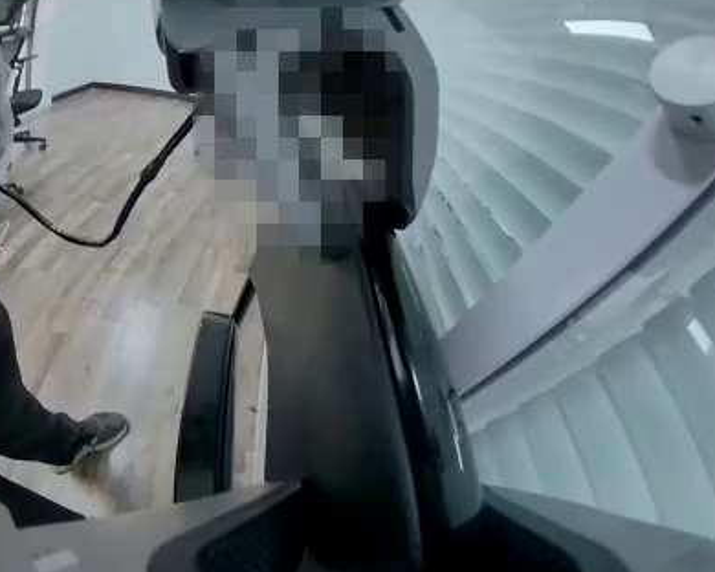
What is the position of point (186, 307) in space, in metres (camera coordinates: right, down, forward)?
(-0.777, 0.069, 1.174)

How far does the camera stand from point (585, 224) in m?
0.079

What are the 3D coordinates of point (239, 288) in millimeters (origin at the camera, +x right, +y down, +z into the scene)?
(-602, 0, 1391)

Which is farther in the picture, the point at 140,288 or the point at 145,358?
the point at 140,288

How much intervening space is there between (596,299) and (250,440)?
1.071 metres

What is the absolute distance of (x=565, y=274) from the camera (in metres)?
0.081

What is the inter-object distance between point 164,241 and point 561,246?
1.776m

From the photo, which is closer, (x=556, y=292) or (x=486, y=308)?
(x=556, y=292)

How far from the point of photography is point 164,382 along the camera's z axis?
2.891 ft

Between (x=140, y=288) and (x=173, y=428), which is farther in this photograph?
(x=140, y=288)

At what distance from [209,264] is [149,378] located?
2.344 feet

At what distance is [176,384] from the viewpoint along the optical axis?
90.0 cm

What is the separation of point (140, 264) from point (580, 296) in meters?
1.642

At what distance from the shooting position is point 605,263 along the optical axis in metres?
0.069

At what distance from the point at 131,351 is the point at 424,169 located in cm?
122.3

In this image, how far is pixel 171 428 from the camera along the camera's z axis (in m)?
0.774

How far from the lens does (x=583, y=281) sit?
0.245ft

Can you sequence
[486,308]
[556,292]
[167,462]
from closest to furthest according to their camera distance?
[556,292] → [486,308] → [167,462]

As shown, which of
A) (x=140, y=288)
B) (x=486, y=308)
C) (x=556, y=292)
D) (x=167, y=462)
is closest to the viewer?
(x=556, y=292)

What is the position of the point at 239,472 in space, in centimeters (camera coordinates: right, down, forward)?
(-41.6, 60.5, 76.8)

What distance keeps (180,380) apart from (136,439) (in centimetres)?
26.8

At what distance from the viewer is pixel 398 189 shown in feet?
0.479

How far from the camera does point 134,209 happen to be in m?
1.518
